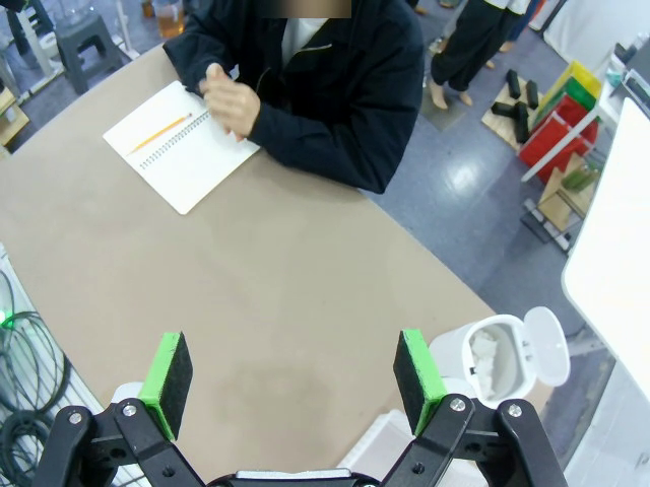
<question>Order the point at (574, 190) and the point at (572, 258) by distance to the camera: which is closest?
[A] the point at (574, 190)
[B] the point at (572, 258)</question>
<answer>B</answer>
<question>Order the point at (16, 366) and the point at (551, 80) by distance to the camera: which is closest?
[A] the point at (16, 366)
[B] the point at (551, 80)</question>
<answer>A</answer>
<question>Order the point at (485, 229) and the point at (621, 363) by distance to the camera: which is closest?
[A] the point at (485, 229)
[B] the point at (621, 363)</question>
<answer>B</answer>
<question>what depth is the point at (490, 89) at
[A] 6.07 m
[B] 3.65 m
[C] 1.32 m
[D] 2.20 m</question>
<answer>D</answer>
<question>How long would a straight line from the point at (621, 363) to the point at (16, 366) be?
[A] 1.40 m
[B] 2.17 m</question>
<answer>A</answer>
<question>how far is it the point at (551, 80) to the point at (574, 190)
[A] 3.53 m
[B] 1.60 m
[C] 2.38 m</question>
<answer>B</answer>
